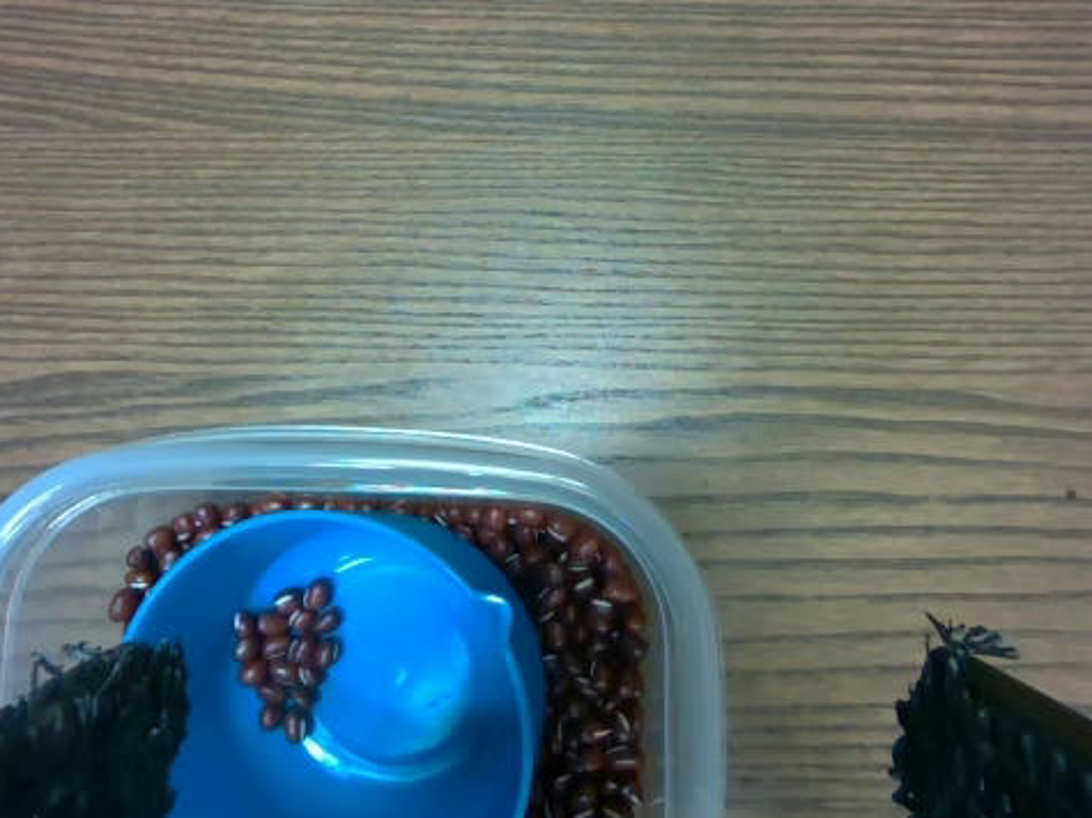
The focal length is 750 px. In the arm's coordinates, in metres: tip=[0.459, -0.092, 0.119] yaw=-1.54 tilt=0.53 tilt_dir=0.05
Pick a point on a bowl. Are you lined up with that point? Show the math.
Bowl: pixel (42, 564)
Spot straight below the gripper: (559, 593)
Offset right in the image ≈ -0.111 m
Offset up in the image ≈ 0.007 m
Image right, in the arm's axes = (cos(yaw), sin(yaw)) = (cos(-1.54), sin(-1.54)) = (0.031, -1.000)
Image up, in the arm's axes = (-sin(yaw), cos(yaw)) = (1.000, 0.031)
Move = offset right × image right + offset up × image up = -0.111 × (0.031, -1.000) + 0.007 × (1.000, 0.031) = (0.004, 0.111) m
Target = tip + move = (0.459, -0.092) + (0.004, 0.111) = (0.463, 0.019) m
Length of the move = √(0.004² + 0.111²) = 0.111 m
Lined up (within 0.02 m)? 0.111 ≥ 0.02, so no
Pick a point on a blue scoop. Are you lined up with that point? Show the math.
Blue scoop: pixel (414, 754)
Spot straight below the gripper: (559, 593)
Offset right in the image ≈ -0.035 m
Offset up in the image ≈ -0.040 m
Image right, in the arm's axes = (cos(yaw), sin(yaw)) = (cos(-1.54), sin(-1.54)) = (0.031, -1.000)
Image up, in the arm's axes = (-sin(yaw), cos(yaw)) = (1.000, 0.031)
Move = offset right × image right + offset up × image up = -0.035 × (0.031, -1.000) + (-0.040) × (1.000, 0.031) = (-0.041, 0.034) m
Target = tip + move = (0.459, -0.092) + (-0.041, 0.034) = (0.418, -0.058) m
Length of the move = √((-0.041)² + 0.034²) = 0.053 m
Lined up (within 0.02 m)? 0.053 ≥ 0.02, so no
